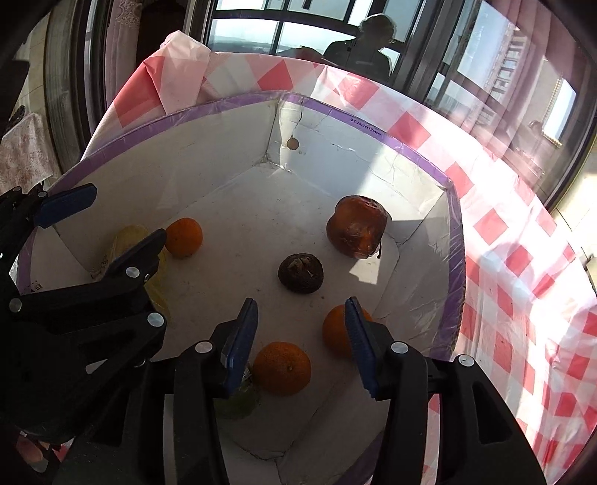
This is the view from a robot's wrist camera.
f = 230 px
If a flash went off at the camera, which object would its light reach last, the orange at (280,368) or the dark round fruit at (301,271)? the dark round fruit
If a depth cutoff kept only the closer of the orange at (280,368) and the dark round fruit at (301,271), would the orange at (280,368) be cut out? no
